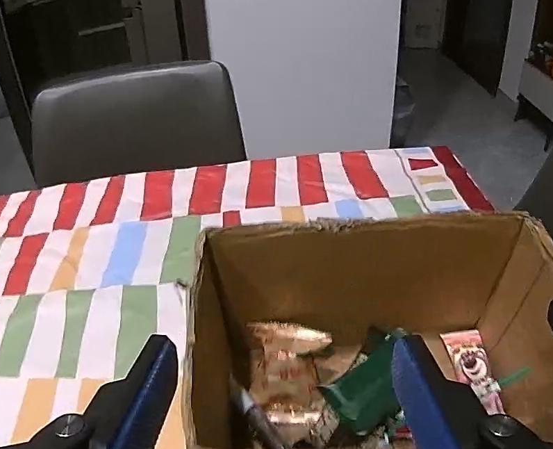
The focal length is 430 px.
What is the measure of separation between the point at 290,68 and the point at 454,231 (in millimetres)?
1136

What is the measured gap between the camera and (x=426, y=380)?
0.10 metres

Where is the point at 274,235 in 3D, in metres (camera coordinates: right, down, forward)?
(-0.002, 0.007, 0.271)

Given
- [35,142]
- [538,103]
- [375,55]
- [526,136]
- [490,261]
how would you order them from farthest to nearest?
[526,136], [538,103], [375,55], [35,142], [490,261]

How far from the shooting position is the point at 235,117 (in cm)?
69.8

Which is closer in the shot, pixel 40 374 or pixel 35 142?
pixel 40 374

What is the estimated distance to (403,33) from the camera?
10.265 feet

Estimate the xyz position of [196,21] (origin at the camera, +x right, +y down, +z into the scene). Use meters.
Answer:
(-0.239, -0.606, 1.159)

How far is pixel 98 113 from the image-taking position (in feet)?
2.18

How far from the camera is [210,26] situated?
1.18 metres

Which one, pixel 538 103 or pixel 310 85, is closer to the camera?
pixel 310 85

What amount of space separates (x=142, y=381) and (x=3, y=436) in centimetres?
33.5

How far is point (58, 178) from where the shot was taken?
0.68 meters

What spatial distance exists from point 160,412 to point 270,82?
1.31 metres

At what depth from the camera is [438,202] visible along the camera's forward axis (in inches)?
20.58

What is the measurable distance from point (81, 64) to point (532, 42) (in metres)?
3.17

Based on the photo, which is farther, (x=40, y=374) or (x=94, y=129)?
(x=94, y=129)

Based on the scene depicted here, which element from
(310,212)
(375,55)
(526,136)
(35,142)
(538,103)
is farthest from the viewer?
(526,136)

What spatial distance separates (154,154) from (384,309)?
0.50m

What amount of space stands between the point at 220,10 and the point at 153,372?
4.092 feet

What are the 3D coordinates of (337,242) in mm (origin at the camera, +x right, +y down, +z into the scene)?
(40, 11, 276)

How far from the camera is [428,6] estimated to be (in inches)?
116.16

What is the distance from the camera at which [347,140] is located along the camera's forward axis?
4.872ft
